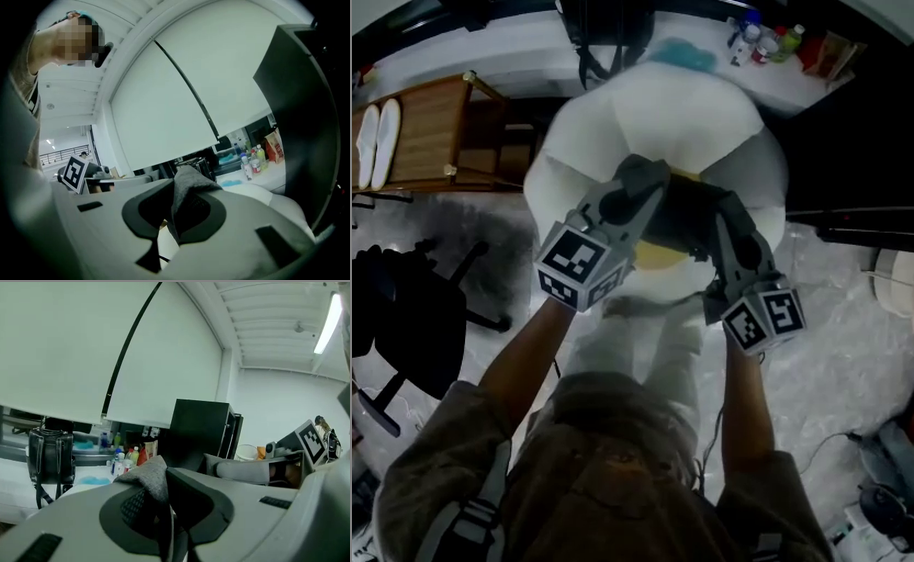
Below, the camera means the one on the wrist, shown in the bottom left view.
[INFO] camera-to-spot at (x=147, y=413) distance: 83.4 centimeters
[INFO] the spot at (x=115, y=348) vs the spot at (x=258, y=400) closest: The spot at (x=115, y=348)
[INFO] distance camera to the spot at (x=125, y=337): 54.6 centimeters
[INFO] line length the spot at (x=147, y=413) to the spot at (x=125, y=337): 58.6 centimeters
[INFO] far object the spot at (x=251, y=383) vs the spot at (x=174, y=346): The spot at (x=251, y=383)
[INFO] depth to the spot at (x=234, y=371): 210.0 centimeters
